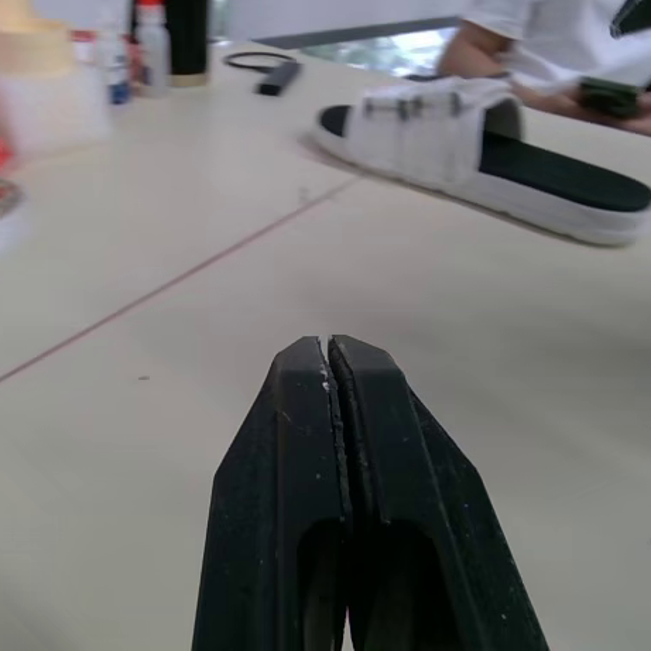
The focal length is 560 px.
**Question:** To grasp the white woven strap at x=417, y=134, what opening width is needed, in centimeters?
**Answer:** roughly 7.2 cm

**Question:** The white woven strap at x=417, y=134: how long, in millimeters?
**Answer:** around 135 mm

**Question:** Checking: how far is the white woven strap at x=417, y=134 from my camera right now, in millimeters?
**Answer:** It's 379 mm away.

